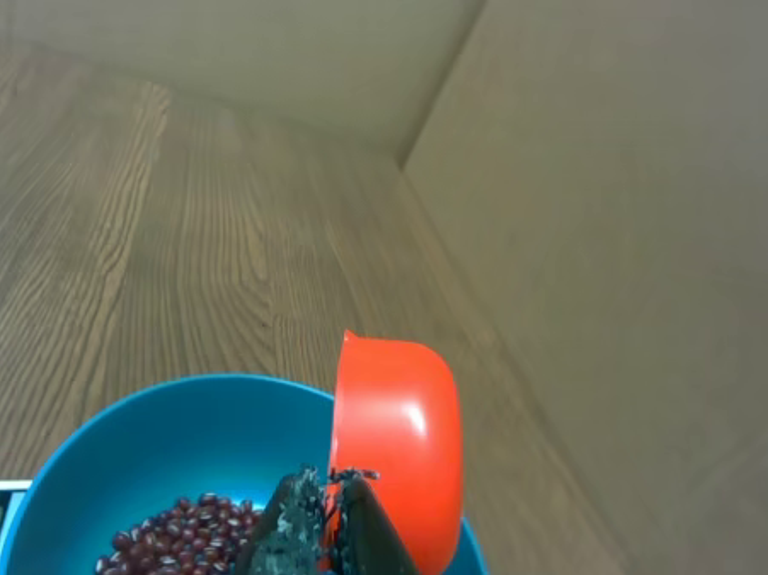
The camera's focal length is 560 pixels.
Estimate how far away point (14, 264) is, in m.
0.408
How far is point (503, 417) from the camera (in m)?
0.474
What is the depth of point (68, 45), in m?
0.812
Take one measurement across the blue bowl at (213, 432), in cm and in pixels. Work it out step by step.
Physical size ≈ 13.4 cm
Opposite edges: (1, 554), (313, 389)
Size in pixels = √((313 - 1)² + (554 - 389)²) = 353 px
